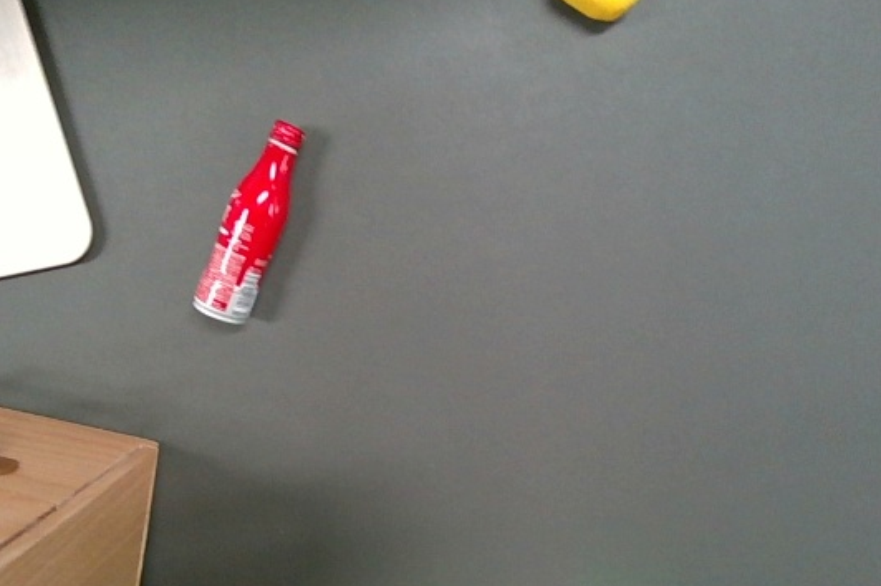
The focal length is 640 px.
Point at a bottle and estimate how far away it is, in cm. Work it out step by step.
Location: (257, 212)
Endpoints: (216, 318), (290, 124)
Size in pixels = sqrt((290 - 216)**2 + (318 - 124)**2) = 208 px
Physical size ~ 19.3 cm
Depth = focal length * physical size / size in pixels = 640 * 19.3 / 208 = 59.4 cm
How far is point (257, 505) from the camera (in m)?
0.694
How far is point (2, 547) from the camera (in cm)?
44.7
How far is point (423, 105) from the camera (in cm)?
59.9
